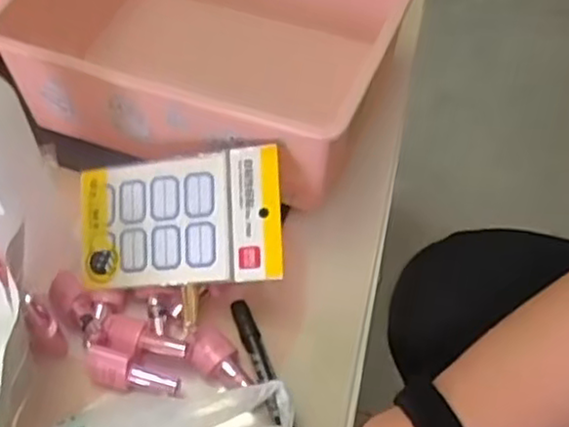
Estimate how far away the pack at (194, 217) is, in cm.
52.2
